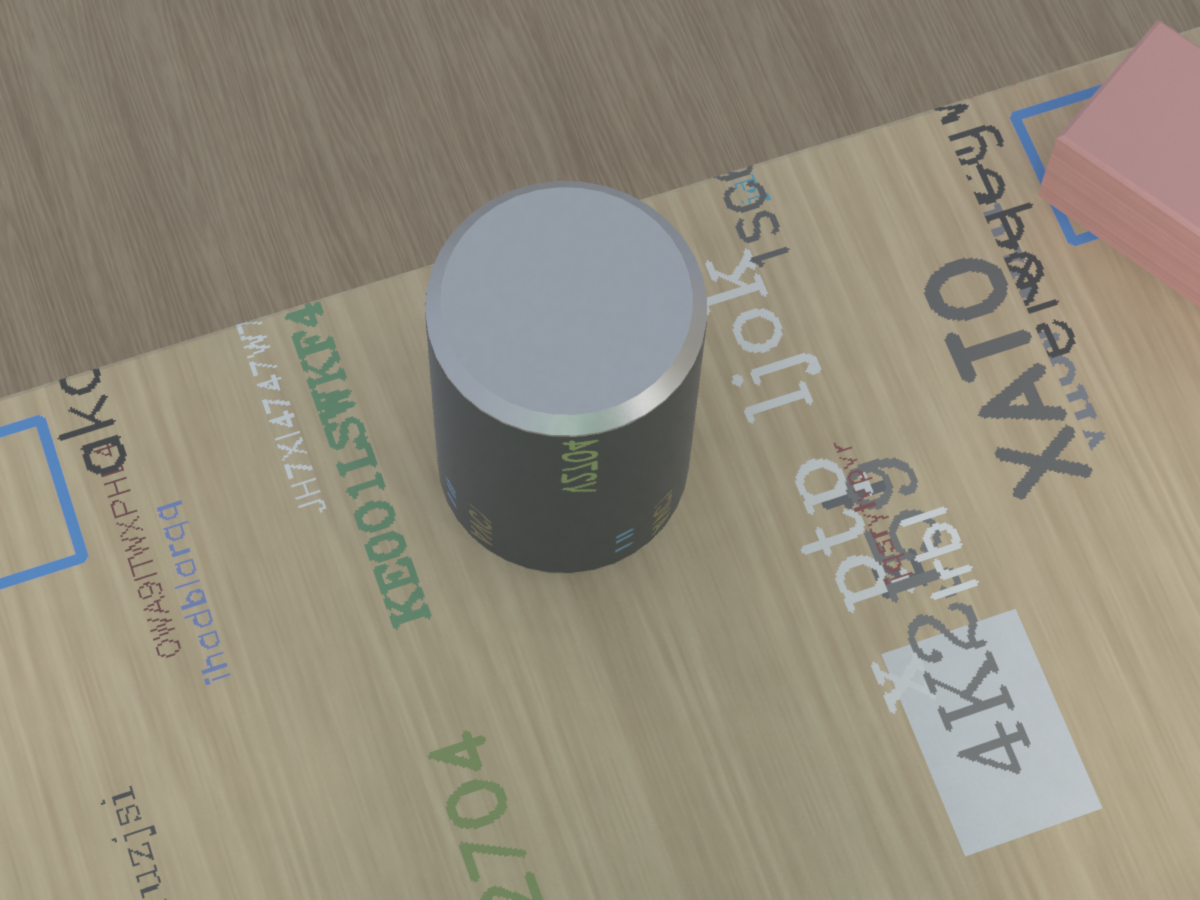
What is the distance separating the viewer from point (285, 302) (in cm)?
179.9

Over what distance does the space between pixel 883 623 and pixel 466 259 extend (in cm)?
17.3

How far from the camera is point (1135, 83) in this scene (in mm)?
881

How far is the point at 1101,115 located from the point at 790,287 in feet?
0.347

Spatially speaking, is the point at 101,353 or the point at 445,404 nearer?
the point at 445,404

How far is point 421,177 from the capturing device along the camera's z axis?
1.834 meters

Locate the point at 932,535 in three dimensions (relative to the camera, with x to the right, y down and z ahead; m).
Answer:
(0.097, 0.025, 0.866)

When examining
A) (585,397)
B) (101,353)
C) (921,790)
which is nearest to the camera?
(585,397)

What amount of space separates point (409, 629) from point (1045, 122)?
25.7 centimetres

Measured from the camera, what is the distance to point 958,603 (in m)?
0.858

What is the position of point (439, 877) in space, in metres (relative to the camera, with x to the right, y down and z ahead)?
(-0.045, 0.119, 0.823)

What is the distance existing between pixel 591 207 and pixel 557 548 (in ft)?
0.351

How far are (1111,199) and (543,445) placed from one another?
21.5 centimetres

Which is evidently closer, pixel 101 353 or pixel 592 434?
pixel 592 434

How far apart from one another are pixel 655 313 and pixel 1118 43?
117.6cm

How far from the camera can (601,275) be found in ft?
2.540

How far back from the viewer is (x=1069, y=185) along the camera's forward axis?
2.924 ft

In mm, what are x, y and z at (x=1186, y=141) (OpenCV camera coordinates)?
(173, -91, 874)

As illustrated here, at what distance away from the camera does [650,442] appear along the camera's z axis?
78.5 cm

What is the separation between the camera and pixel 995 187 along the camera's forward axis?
2.989ft

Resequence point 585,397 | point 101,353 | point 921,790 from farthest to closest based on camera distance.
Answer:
point 101,353 > point 921,790 > point 585,397

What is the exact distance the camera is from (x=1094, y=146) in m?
0.873
